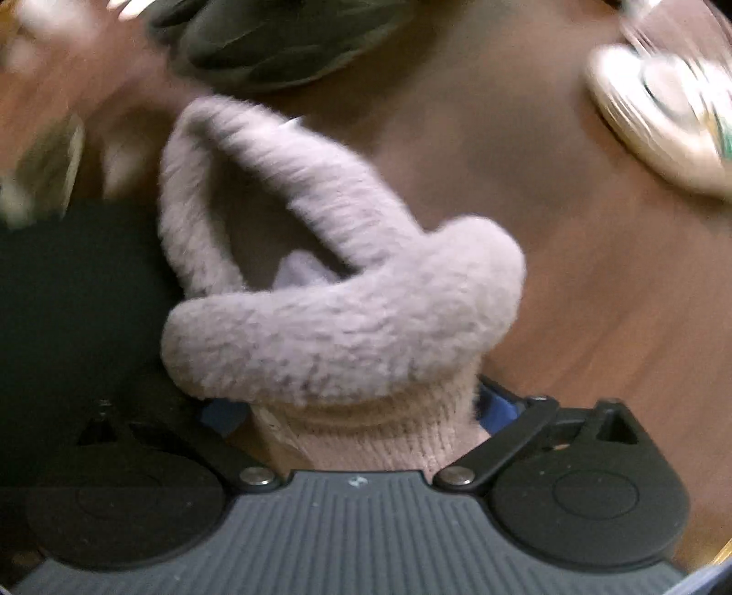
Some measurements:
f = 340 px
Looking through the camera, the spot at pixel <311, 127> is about 201mm away.
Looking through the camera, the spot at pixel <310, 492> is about 53mm away.
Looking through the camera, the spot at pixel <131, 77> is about 208mm away.
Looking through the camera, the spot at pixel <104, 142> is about 210mm away.
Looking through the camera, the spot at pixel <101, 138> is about 211mm away.
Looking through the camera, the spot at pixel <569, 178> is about 188mm away.
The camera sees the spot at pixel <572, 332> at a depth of 189mm.
